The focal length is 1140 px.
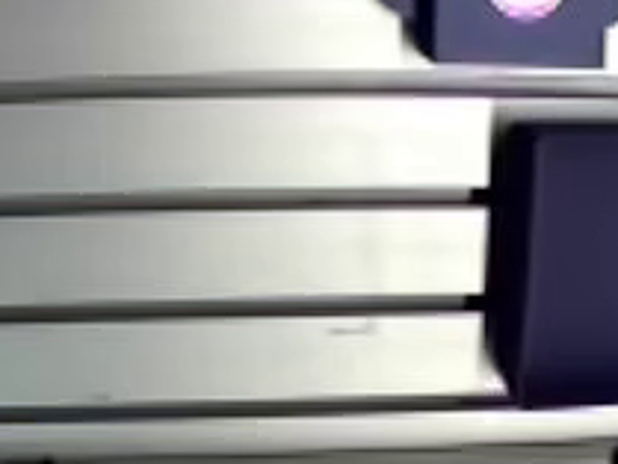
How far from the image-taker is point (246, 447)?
523 millimetres

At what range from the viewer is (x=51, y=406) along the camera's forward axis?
501 millimetres

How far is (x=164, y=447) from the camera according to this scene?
0.517 meters

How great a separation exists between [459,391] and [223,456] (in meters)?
0.115

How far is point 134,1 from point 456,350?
21.3 cm

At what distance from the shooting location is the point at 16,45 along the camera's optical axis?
1.473 feet

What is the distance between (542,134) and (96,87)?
18.6cm

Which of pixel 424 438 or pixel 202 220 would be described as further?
pixel 424 438

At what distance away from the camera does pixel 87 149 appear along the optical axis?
0.467 m

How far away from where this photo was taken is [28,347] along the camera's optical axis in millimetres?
491

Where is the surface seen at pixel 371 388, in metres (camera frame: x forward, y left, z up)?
(0.520, -0.029, -0.072)

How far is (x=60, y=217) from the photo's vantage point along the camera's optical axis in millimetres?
475

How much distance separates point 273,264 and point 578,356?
0.150 meters

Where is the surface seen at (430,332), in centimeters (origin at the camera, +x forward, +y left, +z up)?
(51.5, -5.5, -4.5)

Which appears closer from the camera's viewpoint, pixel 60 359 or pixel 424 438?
pixel 60 359

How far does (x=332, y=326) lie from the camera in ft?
1.666

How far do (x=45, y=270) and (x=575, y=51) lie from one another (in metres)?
0.242

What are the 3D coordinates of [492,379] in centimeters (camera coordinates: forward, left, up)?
(52.7, -8.7, -6.8)

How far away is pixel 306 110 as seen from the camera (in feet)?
1.557

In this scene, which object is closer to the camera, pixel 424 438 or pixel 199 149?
pixel 199 149

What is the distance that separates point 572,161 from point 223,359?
0.179 metres
